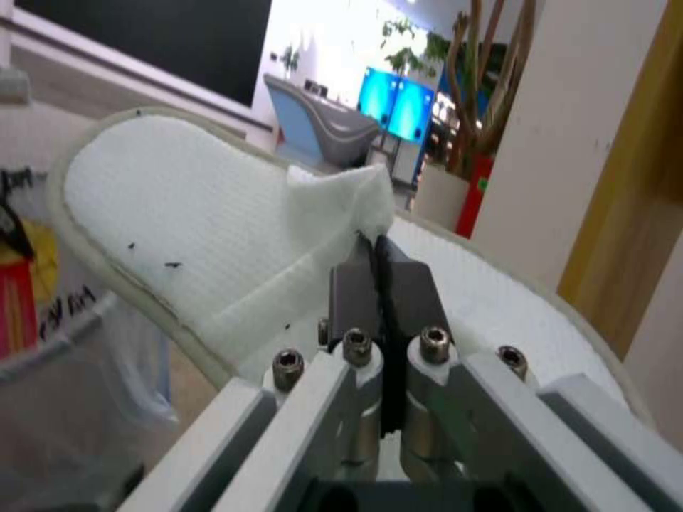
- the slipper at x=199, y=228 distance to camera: 155 millimetres
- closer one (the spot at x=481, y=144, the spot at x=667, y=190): the spot at x=667, y=190
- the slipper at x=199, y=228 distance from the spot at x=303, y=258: 50 millimetres
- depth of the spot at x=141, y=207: 158 millimetres
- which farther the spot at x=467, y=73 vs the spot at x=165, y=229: the spot at x=467, y=73
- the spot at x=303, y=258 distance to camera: 144 millimetres
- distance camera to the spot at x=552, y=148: 1166 millimetres
